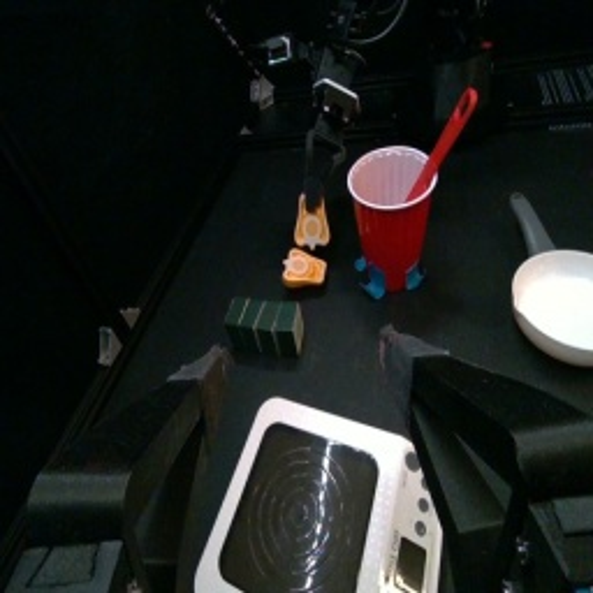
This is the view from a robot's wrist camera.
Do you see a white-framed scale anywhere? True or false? true
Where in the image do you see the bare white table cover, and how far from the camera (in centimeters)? I can't see the bare white table cover here.
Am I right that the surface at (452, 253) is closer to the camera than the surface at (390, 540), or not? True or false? false
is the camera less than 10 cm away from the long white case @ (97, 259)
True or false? This image doesn't seem to have a long white case in it.
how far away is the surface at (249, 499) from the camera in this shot About 33.2 cm.
